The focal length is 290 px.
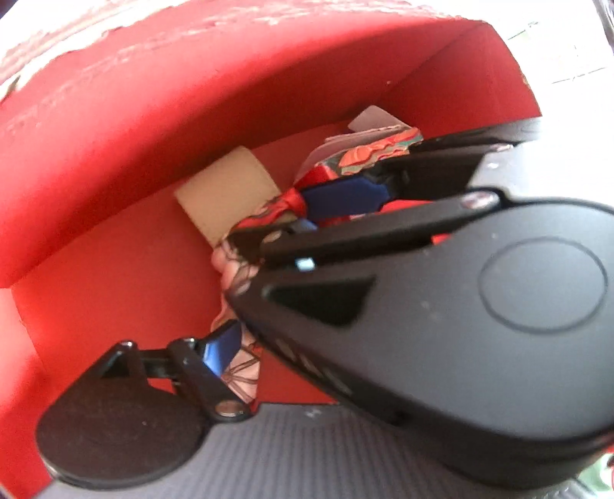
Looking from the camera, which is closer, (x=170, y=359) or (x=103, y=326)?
(x=170, y=359)

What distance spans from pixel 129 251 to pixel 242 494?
0.708 ft

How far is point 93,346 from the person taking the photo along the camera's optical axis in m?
0.177

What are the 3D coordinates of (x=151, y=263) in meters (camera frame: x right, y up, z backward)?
(-0.132, -0.007, -0.203)

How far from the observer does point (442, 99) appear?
22.9 centimetres

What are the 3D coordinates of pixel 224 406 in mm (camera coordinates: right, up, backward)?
(-23, -37, -61)

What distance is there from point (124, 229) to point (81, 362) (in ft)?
0.413

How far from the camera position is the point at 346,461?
0.044m

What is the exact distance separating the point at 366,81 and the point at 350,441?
24.4 cm

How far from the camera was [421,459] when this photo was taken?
0.138 ft

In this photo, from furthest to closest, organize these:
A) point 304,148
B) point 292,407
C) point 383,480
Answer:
point 304,148 > point 292,407 > point 383,480

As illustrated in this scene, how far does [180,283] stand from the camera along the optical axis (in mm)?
212

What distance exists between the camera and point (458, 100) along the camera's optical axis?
0.216 meters

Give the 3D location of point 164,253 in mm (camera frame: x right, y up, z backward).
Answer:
(-121, 1, -207)

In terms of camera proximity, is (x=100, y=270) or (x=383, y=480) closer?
(x=383, y=480)

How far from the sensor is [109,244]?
188 millimetres

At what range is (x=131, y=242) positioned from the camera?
0.643 ft

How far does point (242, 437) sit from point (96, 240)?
0.711ft

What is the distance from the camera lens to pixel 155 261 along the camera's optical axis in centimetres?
20.4

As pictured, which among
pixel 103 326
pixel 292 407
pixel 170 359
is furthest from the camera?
pixel 103 326

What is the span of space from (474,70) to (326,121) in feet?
0.507

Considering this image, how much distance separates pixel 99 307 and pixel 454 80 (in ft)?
1.207

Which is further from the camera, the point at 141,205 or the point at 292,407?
the point at 141,205
